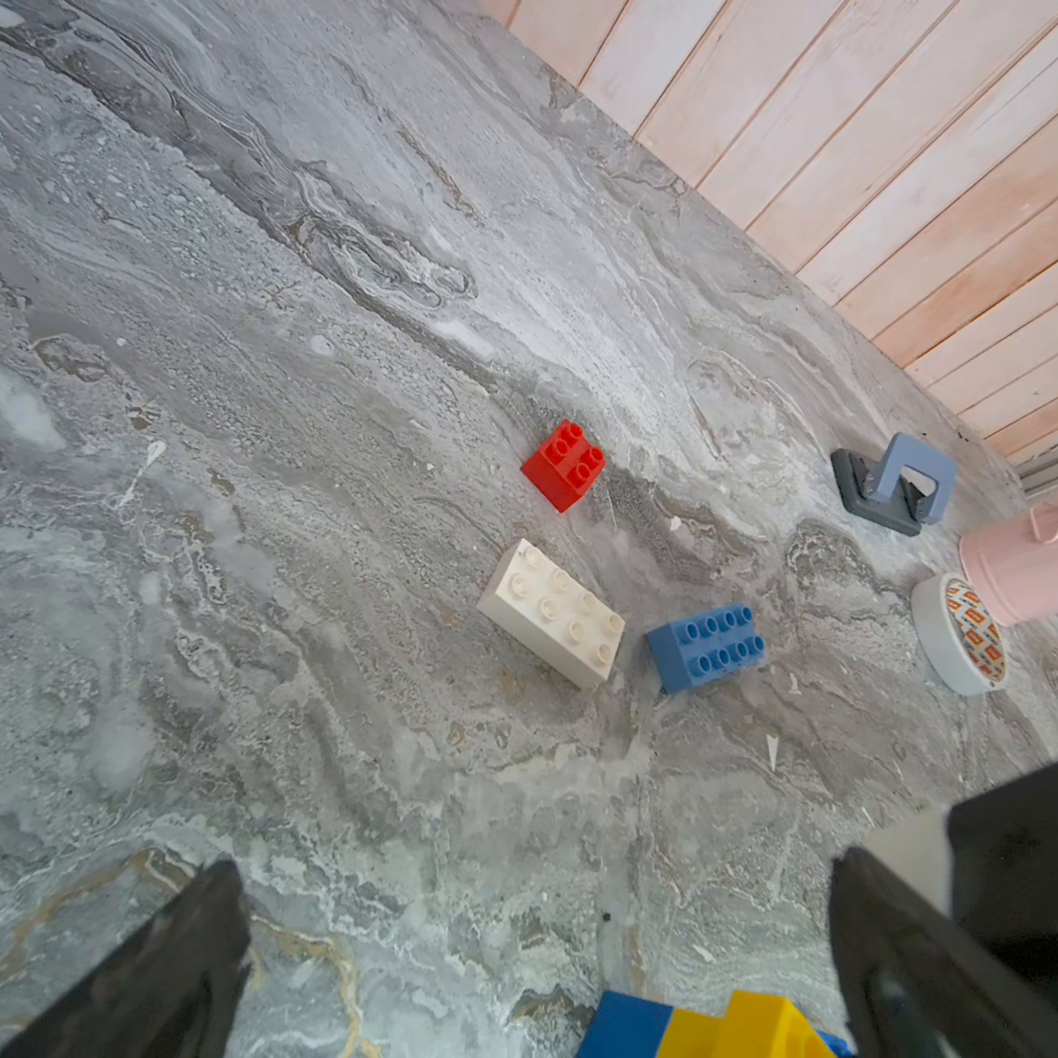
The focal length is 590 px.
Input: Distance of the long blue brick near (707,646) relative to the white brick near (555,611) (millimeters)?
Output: 95 mm
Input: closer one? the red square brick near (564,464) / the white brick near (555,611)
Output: the white brick
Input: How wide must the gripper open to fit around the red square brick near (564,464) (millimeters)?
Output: 37 mm
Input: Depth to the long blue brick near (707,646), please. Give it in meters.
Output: 0.306 m
